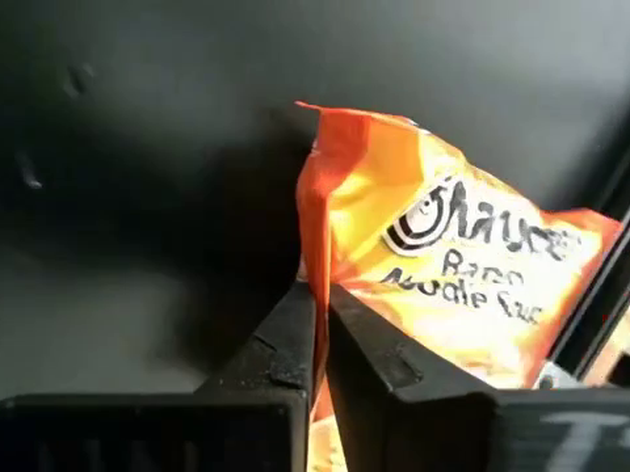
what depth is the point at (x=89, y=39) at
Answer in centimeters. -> 8.7cm or so.
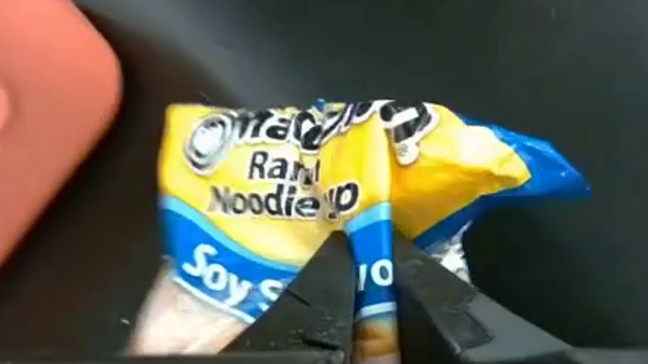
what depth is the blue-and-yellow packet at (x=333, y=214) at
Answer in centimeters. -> 10.5cm or so.
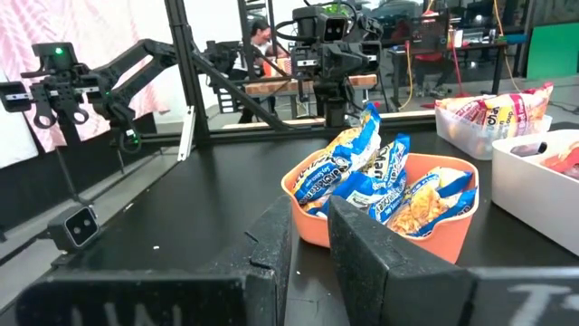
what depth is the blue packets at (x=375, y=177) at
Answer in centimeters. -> 31.4cm or so.
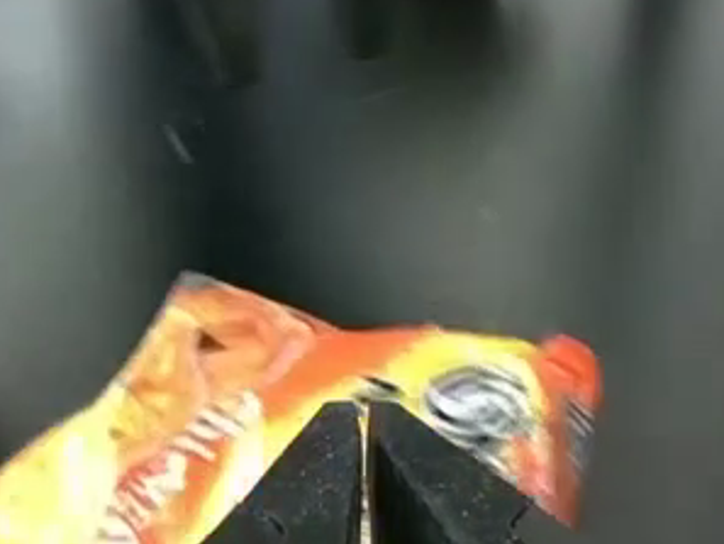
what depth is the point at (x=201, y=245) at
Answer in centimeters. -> 25.0cm or so.
